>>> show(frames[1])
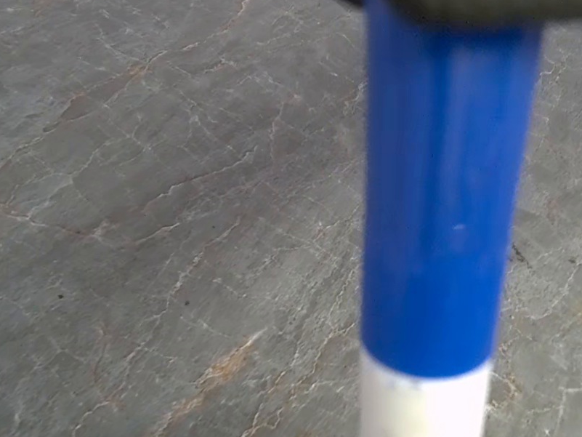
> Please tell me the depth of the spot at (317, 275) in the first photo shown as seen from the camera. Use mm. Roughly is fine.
274 millimetres
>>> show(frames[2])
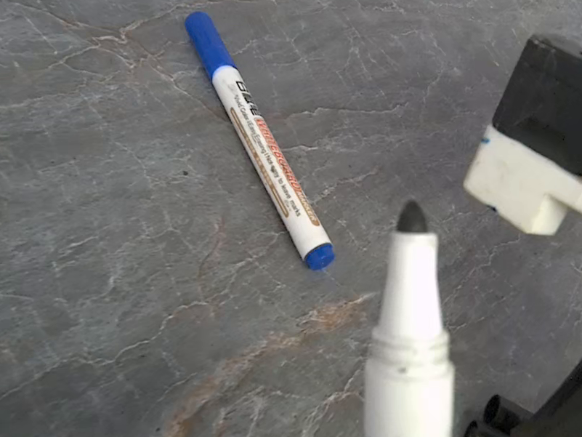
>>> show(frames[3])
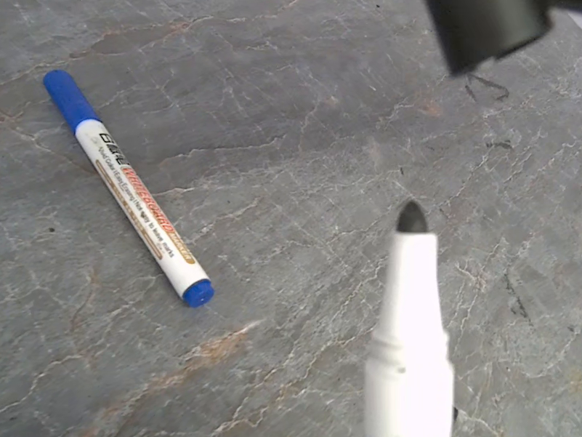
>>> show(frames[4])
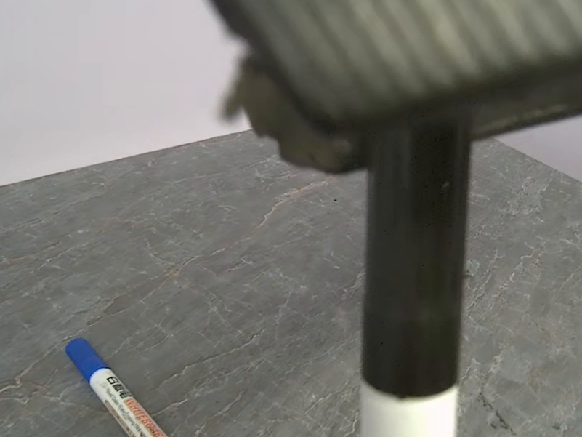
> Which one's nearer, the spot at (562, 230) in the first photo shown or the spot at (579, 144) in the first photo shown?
the spot at (562, 230) in the first photo shown
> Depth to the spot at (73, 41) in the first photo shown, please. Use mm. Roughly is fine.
379 millimetres
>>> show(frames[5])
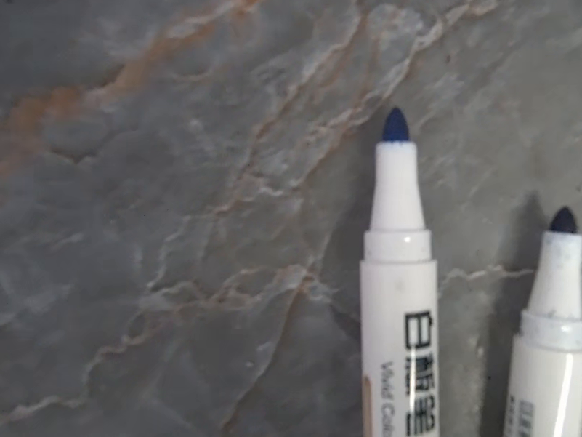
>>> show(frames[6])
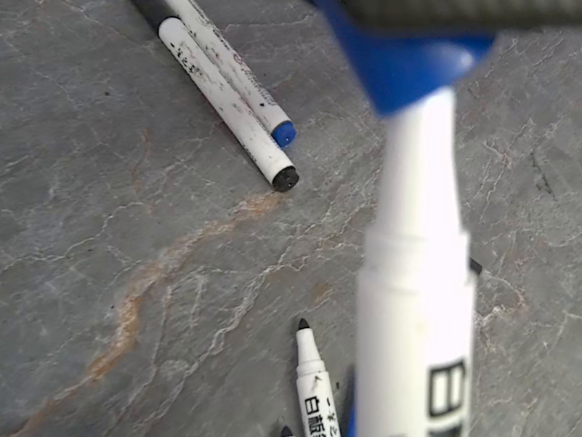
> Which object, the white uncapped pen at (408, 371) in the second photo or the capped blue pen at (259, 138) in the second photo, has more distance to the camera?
the capped blue pen
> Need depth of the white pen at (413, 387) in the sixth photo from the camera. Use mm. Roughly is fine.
49 millimetres
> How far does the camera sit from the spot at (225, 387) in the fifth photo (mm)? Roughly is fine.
97 millimetres
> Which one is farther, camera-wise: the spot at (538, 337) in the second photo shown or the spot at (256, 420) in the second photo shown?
the spot at (538, 337) in the second photo shown
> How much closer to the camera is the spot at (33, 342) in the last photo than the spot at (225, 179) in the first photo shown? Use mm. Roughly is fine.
107 millimetres
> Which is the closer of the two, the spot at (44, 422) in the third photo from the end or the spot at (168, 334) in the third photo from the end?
the spot at (44, 422) in the third photo from the end
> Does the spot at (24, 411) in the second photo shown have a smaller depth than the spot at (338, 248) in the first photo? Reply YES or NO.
YES
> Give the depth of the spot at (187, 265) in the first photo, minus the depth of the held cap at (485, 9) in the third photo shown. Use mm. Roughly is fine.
223 millimetres
